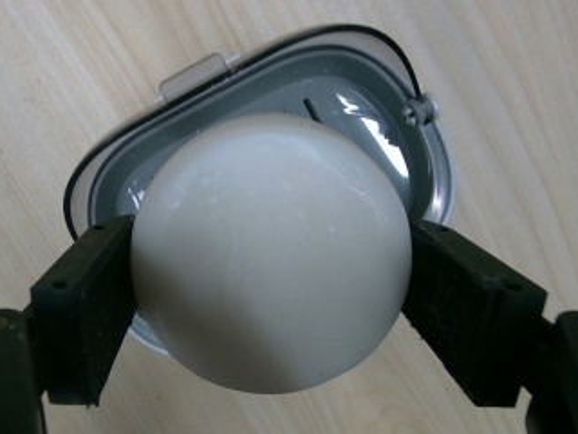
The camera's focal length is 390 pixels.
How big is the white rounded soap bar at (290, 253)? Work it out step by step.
Physical size ≈ 5.8 cm
Opposite edges: (132, 253), (410, 253)
Apparent size = 410 − 132 = 278 px
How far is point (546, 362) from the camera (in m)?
0.064
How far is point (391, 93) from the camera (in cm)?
15.2
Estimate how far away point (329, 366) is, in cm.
7.9
